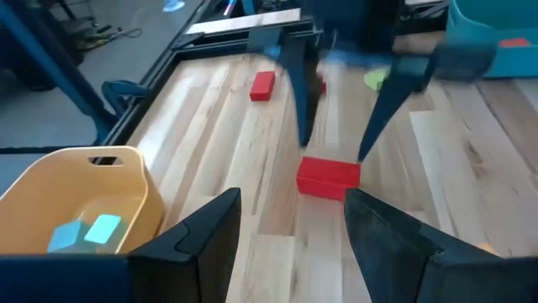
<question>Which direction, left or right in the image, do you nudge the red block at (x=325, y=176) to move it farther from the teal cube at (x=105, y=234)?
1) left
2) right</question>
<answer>2) right</answer>
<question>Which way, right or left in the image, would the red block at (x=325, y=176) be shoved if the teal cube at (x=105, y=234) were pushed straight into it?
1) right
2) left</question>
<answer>1) right</answer>
